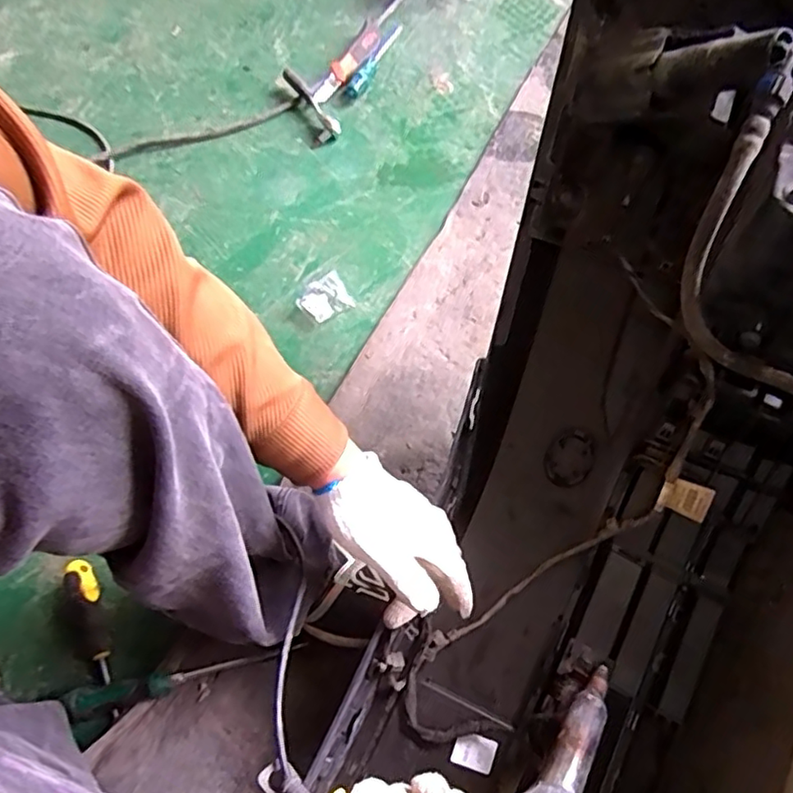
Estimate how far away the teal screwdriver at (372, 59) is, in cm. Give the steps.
Opposite edges: (396, 23), (349, 98)
Physical size across the view ≈ 14.7 cm
Size in the image = √((396 - 349)² + (98 - 23)²) = 89 px
Focal length ≈ 590 px
Depth = focal length × physical size / size in the image = 590 × 14.7 / 89 = 97.4 cm
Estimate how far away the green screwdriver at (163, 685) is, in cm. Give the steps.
Opposite edges: (65, 709), (279, 648)
Physical size across the view ≈ 23.4 cm
Size in the image = √((279 - 65)² + (709 - 648)²) = 223 px
Depth = focal length × physical size / size in the image = 590 × 23.4 / 223 = 61.9 cm
